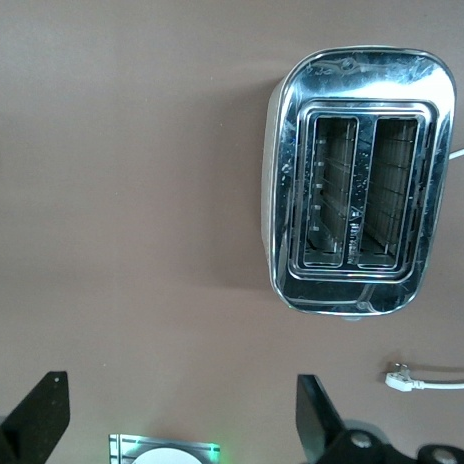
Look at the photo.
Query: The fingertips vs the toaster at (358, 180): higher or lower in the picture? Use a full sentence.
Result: The fingertips are lower in the picture.
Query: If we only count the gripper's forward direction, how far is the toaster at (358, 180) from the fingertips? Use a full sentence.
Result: In the pointing direction, the distance still to close between the jaws and the toaster at (358, 180) is 19 centimeters.
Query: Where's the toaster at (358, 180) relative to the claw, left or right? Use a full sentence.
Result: Relative to my fingers, the toaster at (358, 180) is on my right.
